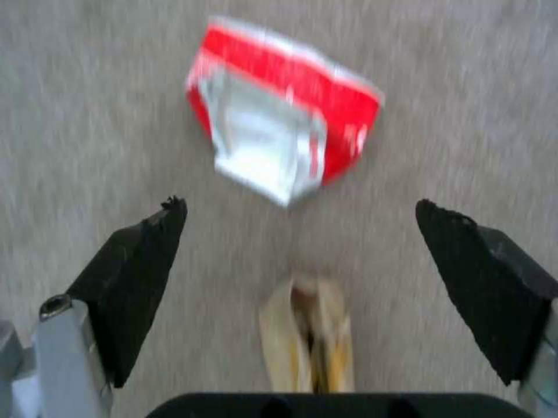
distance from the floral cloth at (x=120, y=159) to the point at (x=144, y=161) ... not in the image
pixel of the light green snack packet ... not in this picture
the red-and-white crumpled packet at (x=285, y=122) depth (from camera) ... 215 millimeters
